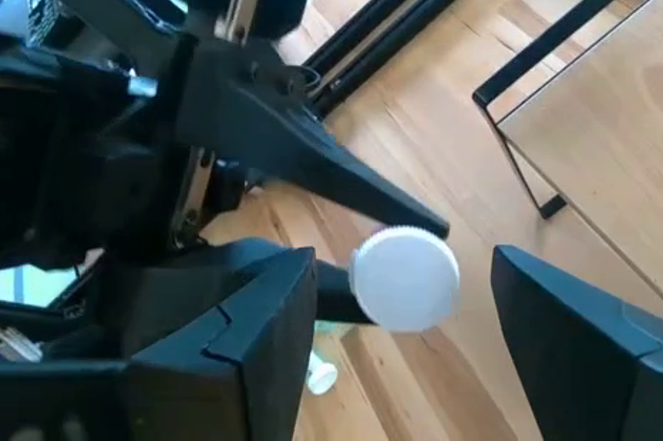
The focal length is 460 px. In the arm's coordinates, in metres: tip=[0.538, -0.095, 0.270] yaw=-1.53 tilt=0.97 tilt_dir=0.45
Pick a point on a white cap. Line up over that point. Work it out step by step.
White cap: at (404, 272)
Spot straight below the gripper: (433, 278)
Error right in the picture ≈ -0.007 m
Error up in the picture ≈ 0.001 m
Picture right, in the arm's axes = (cos(yaw), sin(yaw)) = (cos(-1.53), sin(-1.53)) = (0.041, -0.999)
Picture up, in the arm's axes = (-sin(yaw), cos(yaw)) = (0.999, 0.041)
Move = error right × picture right + error up × picture up = -0.007 × (0.041, -0.999) + 0.001 × (0.999, 0.041) = (0.001, 0.007) m
Target = tip + move = (0.538, -0.095) + (0.001, 0.007) = (0.539, -0.088) m
Distance to move = √(0.001² + 0.007²) = 0.007 m
Already lined up (within 0.02 m)? 0.007 < 0.02, so yes
